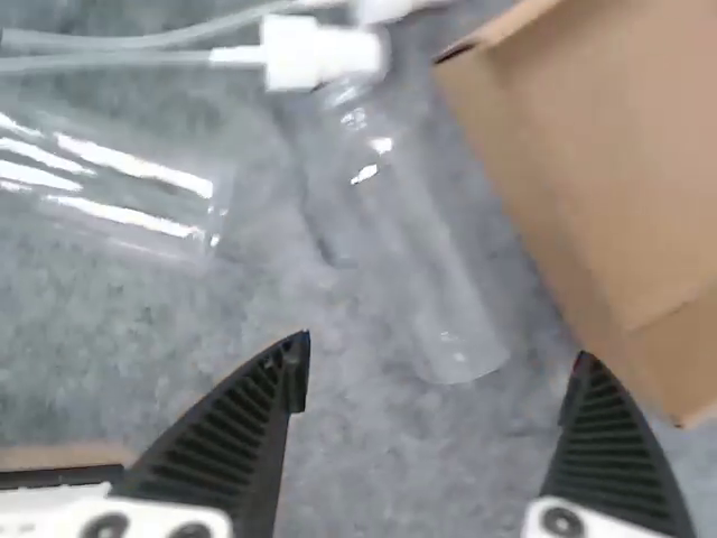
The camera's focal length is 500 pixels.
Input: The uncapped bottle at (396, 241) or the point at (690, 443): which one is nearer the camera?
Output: the uncapped bottle at (396, 241)
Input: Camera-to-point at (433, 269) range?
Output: 21.3 cm
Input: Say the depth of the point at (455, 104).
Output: 19.4 cm
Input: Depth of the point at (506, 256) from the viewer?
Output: 21.7 cm
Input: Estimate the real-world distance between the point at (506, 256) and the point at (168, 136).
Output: 14.4 cm
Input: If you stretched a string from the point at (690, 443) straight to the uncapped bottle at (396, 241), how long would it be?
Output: 18.0 cm
